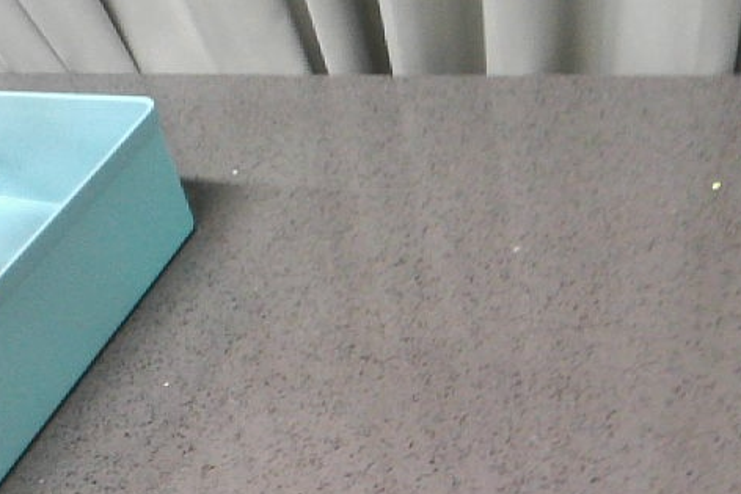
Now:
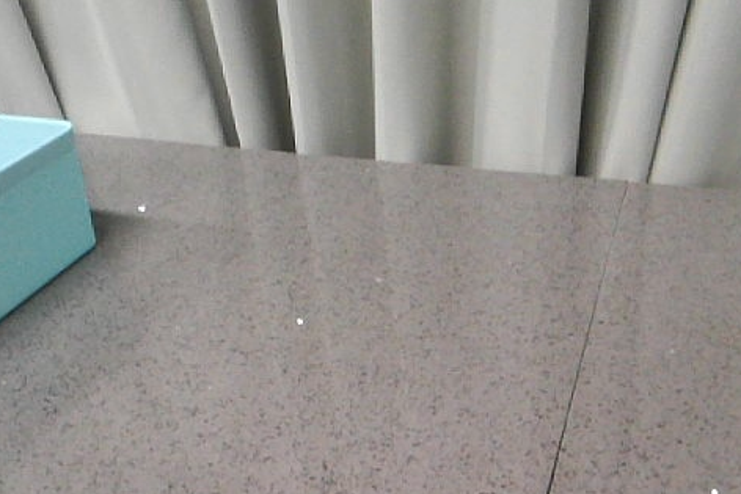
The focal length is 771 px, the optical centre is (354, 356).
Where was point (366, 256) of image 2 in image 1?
[497, 216]
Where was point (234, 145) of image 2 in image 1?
[321, 71]
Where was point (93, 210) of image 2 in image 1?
[184, 181]
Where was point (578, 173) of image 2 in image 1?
[738, 68]
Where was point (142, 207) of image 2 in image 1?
[235, 170]
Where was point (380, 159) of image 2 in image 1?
[494, 73]
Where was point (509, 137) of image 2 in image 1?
[654, 34]
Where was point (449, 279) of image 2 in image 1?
[602, 243]
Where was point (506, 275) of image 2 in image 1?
[670, 231]
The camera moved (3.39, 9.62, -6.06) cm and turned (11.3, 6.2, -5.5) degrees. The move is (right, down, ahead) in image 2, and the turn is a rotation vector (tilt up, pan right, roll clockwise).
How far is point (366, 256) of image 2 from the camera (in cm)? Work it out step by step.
In image 1: (497, 216)
Lens distortion: small
Without the rotation = (497, 216) rotated by (-11.3, -6.2, 5.5) degrees = (416, 380)
Parallax in y = 380 - 256 = 124 px
Pixels from centre = 380 - 356 = 24 px
Depth = (focal length × move down - pixels from centre × move ahead) / parallax = (771 × 9.62 - 24 × (-6.06)) / 124 = (7417.02 - (-145.44)) / 124 = 7562.46 / 124 = 61.0 cm
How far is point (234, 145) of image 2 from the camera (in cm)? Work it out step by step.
In image 1: (321, 71)
Lens distortion: small
Without the rotation = (321, 71) rotated by (-11.3, -6.2, 5.5) degrees = (260, 227)
Parallax in y = 227 - 145 = 82 px
Pixels from centre = 227 - 356 = -129 px
Depth = (focal length × move down - pixels from centre × move ahead) / parallax = (771 × 9.62 - (-129) × (-6.06)) / 82 = (7417.02 - 781.74) / 82 = 6635.28 / 82 = 80.9 cm
